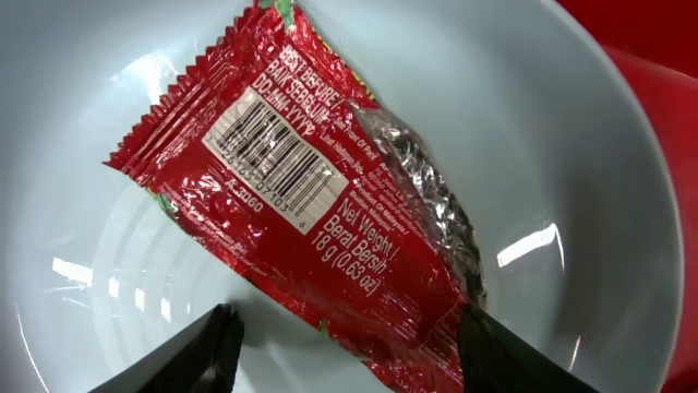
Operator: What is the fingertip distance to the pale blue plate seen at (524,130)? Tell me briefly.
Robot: The fingertips are 6.7 cm from the pale blue plate seen at (524,130).
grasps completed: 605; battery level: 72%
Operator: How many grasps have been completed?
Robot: 605 grasps have been completed.
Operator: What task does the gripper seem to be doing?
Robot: Handling a packet on a dish
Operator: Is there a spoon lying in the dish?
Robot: No, there is no spoon in the dish.
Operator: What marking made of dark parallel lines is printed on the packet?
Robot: A barcode is printed on it, on a white background.
